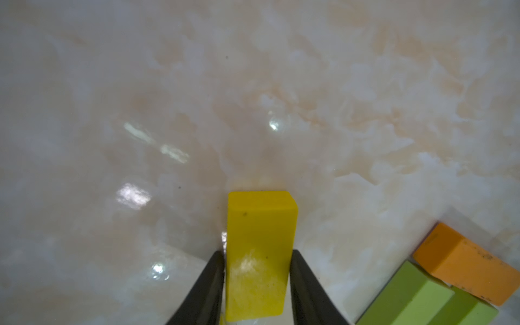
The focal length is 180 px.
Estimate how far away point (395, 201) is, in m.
0.105
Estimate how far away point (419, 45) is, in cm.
8.1
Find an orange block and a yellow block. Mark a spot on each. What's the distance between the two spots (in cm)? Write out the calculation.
Orange block: at (448, 255), depth ≈ 10.5 cm
Yellow block: at (262, 213), depth ≈ 7.5 cm
Difference in the image plane ≈ 11.3 cm
Depth difference = 10.5 - 7.5 = 3.0 cm
Distance = √(difference in the image plane² + depth difference²) = √(11.3² + 3.0²) = 11.7 cm
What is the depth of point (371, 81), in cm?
8.2
